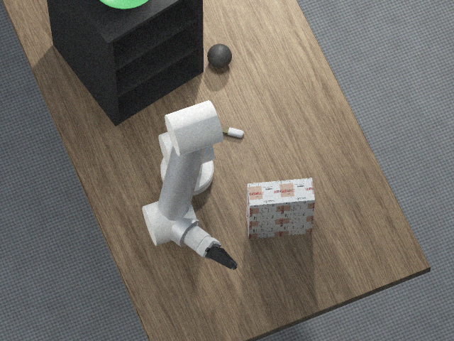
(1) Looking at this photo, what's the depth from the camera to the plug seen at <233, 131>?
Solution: 5.63 m.
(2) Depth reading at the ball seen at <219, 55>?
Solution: 5.68 m.
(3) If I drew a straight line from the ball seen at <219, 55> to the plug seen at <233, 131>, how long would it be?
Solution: 0.21 m.
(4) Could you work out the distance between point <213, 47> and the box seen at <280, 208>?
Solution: 0.56 m.
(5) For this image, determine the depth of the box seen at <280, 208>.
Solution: 5.36 m.
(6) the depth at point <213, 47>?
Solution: 5.69 m.
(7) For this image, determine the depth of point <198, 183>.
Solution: 5.55 m.
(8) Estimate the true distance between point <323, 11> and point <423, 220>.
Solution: 0.78 m.
